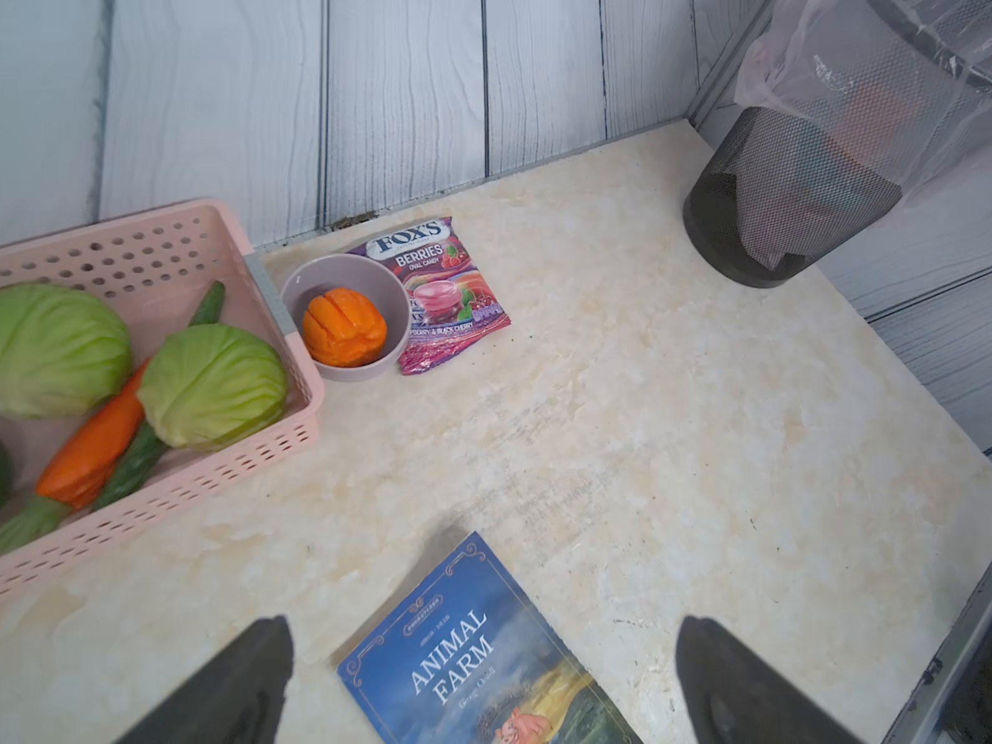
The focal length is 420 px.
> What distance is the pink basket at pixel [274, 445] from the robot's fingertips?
approx. 27.4 centimeters
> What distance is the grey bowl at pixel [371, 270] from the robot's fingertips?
approx. 34.5 centimeters
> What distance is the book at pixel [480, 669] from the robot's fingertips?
approx. 28.2 centimeters
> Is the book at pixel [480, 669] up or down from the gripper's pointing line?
down
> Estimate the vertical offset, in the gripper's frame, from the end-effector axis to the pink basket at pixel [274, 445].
down: 10.4 centimeters
